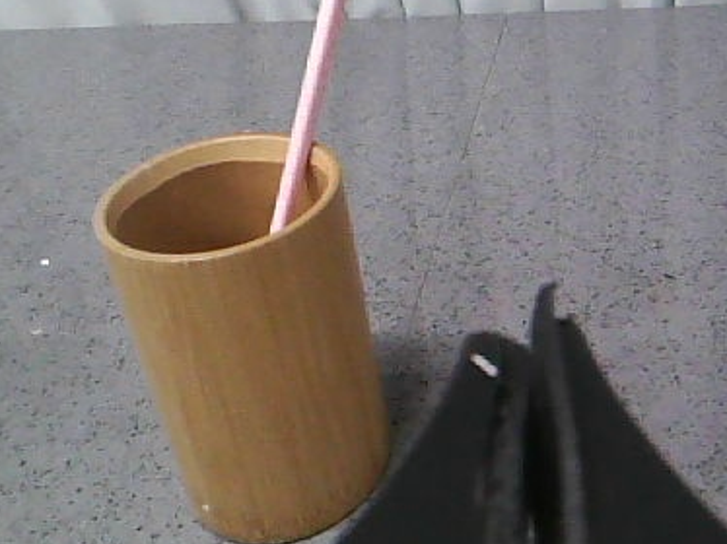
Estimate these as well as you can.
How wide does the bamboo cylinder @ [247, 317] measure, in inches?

3.0 inches

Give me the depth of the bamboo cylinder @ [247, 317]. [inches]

12.0 inches

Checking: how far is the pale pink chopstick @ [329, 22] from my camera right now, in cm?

34.2 centimeters

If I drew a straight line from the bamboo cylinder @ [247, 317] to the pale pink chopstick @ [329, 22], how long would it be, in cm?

10.7 centimeters

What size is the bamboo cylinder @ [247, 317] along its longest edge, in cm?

14.9 centimeters

